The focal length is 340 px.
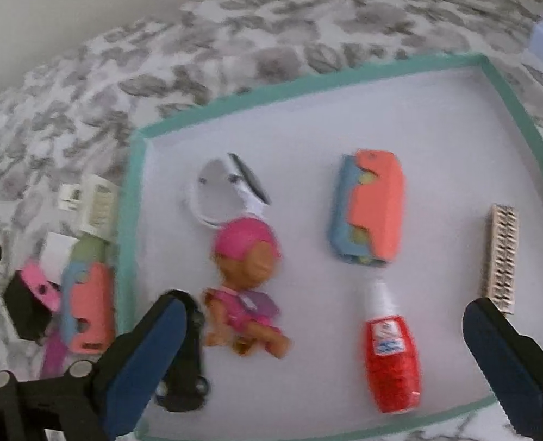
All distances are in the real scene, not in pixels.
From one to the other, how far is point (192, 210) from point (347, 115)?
13.5 cm

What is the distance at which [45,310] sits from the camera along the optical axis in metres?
0.246

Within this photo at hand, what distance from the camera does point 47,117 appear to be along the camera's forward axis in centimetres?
39.4

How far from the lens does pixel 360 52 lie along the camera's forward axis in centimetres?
26.1

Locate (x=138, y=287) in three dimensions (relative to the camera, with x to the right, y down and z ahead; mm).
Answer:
(-96, 48, 223)

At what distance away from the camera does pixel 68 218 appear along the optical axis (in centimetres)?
29.2

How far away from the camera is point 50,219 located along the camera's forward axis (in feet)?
0.988

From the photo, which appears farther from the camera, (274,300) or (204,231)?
(204,231)

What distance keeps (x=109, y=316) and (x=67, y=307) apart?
34 millimetres

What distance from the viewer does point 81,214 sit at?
241mm

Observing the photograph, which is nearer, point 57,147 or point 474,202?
point 474,202

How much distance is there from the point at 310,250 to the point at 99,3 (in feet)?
1.792

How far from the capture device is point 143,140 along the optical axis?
263mm

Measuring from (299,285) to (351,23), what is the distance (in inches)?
10.51

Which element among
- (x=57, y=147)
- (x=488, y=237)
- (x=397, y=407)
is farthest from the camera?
(x=57, y=147)

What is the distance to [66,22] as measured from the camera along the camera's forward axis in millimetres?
452

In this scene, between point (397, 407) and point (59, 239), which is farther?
point (59, 239)

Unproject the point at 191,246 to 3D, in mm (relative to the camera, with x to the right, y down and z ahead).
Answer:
(-58, 19, 236)

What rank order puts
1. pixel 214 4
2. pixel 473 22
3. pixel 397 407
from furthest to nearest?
1. pixel 214 4
2. pixel 473 22
3. pixel 397 407

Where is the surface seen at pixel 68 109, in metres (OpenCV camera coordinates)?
(-0.284, -0.143, 0.379)

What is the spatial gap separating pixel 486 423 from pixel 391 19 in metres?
0.363

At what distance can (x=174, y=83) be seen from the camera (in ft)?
1.032

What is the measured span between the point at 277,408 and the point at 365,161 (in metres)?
0.162
